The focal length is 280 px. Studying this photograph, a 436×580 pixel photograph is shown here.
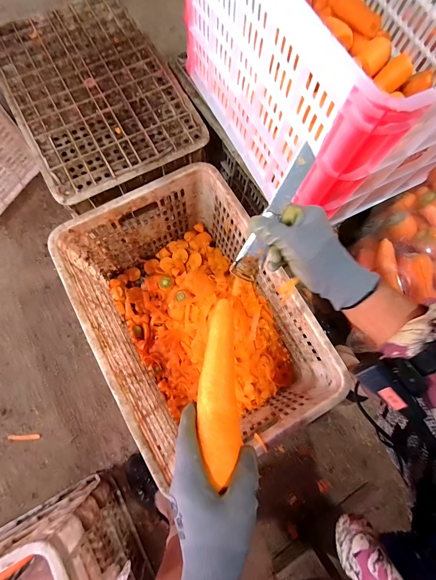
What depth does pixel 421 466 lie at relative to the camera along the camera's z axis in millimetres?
349

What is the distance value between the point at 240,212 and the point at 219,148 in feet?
0.749

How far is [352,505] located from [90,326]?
72.9cm

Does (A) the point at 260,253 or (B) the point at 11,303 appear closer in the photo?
(A) the point at 260,253

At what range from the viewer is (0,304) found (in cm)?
73.7

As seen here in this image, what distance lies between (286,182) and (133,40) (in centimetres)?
59.7

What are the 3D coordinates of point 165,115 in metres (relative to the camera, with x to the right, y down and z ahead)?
(-0.112, -0.370, 0.597)

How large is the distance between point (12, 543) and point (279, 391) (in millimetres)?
569

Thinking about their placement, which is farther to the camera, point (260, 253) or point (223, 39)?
point (223, 39)

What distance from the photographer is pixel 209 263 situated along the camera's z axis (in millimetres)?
752

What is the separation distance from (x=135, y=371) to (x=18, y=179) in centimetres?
64.3

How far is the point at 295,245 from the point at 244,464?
23.4 centimetres

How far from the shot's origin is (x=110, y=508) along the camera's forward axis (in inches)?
22.64

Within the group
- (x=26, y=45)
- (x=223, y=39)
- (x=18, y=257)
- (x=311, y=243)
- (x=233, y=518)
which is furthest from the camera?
(x=18, y=257)

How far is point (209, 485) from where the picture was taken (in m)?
0.270

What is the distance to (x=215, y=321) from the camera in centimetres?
35.2

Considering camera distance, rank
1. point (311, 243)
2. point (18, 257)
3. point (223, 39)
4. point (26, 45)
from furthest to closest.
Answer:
1. point (18, 257)
2. point (26, 45)
3. point (223, 39)
4. point (311, 243)

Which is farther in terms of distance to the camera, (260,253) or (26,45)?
(26,45)

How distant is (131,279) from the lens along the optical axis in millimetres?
761

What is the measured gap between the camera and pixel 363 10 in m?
0.518

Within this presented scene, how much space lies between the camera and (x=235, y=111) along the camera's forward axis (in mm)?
541

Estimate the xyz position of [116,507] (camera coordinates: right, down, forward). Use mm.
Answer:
(-229, 488, 616)

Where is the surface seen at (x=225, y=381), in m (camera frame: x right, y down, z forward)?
(0.009, 0.107, 0.326)
